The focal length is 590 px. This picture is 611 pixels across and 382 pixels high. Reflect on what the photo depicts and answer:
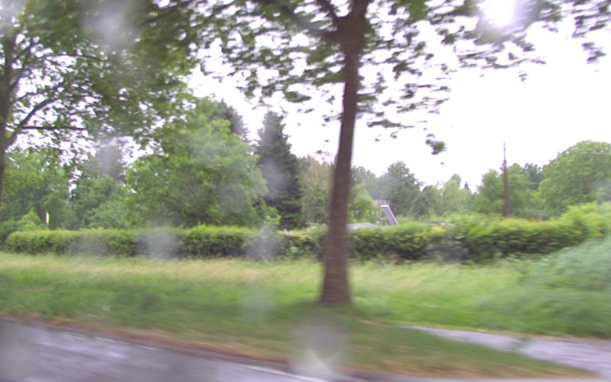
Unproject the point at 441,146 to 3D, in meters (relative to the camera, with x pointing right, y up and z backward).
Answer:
(2.89, 0.90, -12.82)

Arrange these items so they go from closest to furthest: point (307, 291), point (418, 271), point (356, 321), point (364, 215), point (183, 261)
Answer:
point (356, 321), point (307, 291), point (418, 271), point (183, 261), point (364, 215)

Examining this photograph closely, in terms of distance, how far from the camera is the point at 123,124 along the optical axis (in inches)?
726

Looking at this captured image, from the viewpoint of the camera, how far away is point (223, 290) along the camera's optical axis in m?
22.7

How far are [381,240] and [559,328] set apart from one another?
46.7ft

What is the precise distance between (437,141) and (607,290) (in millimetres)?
7971

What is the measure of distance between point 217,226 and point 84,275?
9.66 m

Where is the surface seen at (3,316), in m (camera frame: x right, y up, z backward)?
(-5.68, -2.28, -10.52)

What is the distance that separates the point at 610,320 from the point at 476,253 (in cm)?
1216

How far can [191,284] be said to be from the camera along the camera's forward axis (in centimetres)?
2454

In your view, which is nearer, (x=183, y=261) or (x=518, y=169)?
(x=183, y=261)

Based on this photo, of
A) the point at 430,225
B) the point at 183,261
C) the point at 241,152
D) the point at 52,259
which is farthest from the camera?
the point at 52,259

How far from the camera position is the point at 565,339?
1320 cm

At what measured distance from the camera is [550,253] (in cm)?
2398

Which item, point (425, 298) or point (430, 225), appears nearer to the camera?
point (425, 298)

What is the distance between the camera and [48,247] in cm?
4416

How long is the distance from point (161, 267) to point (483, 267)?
1547 cm

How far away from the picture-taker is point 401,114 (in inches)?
578

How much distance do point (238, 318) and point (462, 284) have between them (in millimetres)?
13988

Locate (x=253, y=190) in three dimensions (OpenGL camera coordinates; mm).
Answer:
(-3669, 32, -40811)

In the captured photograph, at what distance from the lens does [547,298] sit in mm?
15776

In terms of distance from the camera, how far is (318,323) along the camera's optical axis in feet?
29.4

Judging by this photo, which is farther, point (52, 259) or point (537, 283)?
point (52, 259)
